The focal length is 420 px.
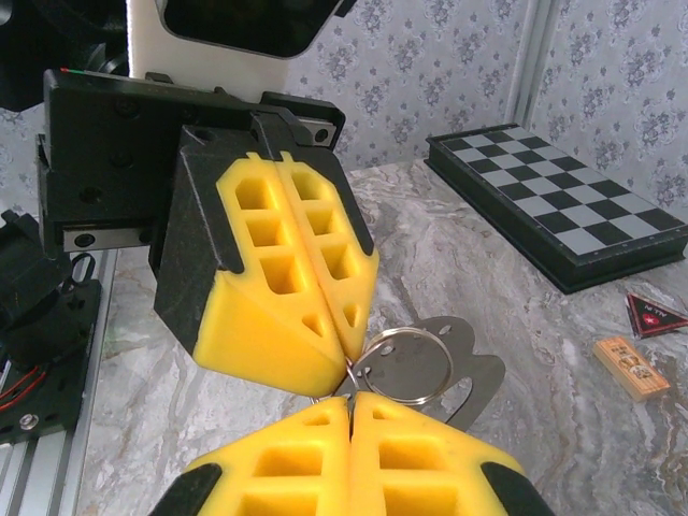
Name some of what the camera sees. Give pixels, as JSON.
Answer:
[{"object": "tag", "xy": [472, 374]}, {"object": "keyring", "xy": [405, 362]}]

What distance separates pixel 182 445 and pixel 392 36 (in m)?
0.635

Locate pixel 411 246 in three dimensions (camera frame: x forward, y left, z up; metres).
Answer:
(0.552, -0.086, 0.015)

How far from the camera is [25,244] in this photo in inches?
13.75

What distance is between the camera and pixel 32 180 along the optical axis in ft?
2.019

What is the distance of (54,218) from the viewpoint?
0.121 m

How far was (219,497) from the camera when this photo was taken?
0.057 meters

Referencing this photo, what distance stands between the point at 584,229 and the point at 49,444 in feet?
1.946

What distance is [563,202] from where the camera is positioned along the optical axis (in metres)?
0.549

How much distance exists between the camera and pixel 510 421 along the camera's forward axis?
359 millimetres

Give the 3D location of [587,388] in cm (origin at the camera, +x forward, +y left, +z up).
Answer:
(38.1, -22.2, -11.9)

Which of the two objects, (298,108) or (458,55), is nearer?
(298,108)

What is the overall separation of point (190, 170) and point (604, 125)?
0.734m

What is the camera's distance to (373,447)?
0.226 ft

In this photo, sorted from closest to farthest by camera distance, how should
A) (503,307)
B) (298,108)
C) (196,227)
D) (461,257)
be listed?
(196,227)
(298,108)
(503,307)
(461,257)

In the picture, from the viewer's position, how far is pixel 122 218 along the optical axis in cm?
13.3

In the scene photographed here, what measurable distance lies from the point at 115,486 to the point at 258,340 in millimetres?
321

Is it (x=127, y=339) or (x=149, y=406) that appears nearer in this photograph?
(x=149, y=406)
